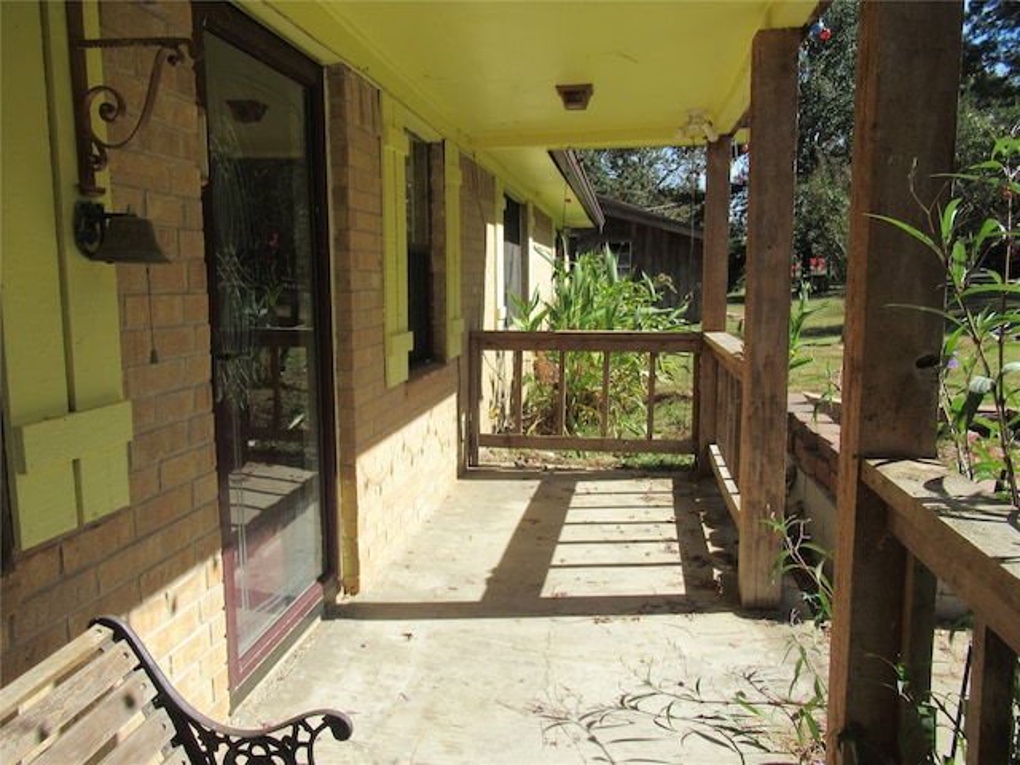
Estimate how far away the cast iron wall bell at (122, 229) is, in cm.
161.2
